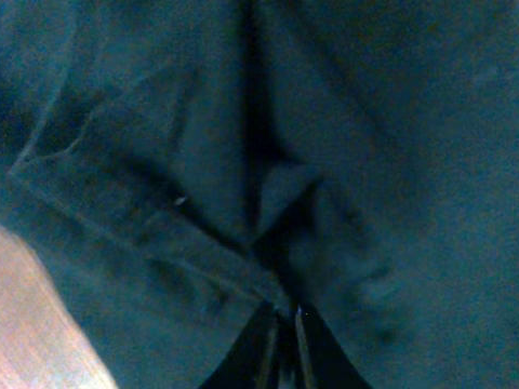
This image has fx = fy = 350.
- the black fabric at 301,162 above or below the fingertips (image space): Above.
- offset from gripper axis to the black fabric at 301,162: Right by 0.5 cm, up by 3.0 cm.
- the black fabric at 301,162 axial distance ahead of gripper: 4.4 cm.
